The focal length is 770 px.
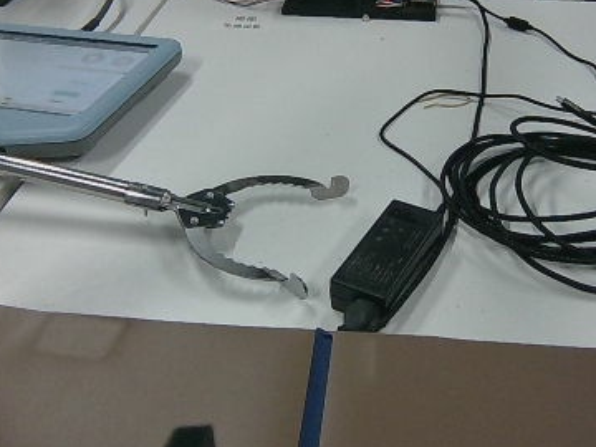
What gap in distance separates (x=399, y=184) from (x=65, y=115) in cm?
31.5

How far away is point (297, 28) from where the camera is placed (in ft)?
3.09

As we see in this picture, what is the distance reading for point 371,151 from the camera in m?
0.72

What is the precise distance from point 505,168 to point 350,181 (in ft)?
0.46

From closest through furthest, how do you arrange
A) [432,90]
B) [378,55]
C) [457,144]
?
[457,144] < [432,90] < [378,55]

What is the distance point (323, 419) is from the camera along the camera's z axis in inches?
15.78

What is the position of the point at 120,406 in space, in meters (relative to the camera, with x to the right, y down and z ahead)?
(-0.090, 0.093, 0.417)

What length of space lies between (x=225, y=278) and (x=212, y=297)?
2.0 cm

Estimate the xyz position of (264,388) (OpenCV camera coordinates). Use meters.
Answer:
(-0.017, 0.086, 0.419)

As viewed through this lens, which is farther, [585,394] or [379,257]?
[379,257]

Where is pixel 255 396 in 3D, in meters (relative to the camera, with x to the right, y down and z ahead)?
(-0.021, 0.090, 0.415)

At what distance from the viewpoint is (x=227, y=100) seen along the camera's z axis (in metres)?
0.81

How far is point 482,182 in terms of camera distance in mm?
668

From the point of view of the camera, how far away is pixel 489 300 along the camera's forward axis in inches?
22.19

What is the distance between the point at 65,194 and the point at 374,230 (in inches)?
11.11

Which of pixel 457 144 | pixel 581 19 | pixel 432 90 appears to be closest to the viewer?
pixel 457 144

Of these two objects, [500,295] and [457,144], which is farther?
[457,144]

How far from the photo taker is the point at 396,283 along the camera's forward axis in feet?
1.79

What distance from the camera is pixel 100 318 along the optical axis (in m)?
0.47

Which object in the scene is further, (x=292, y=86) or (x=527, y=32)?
(x=527, y=32)

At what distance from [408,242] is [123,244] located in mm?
229

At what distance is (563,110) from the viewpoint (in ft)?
2.52

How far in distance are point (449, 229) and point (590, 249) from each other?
0.365ft
